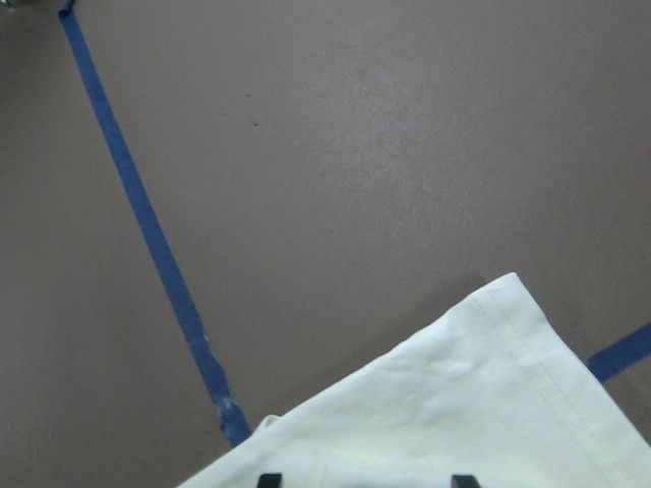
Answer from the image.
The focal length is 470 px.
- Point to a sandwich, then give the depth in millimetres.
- I'd need a view that shows the sandwich, and this one doesn't.
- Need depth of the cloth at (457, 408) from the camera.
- 185 millimetres
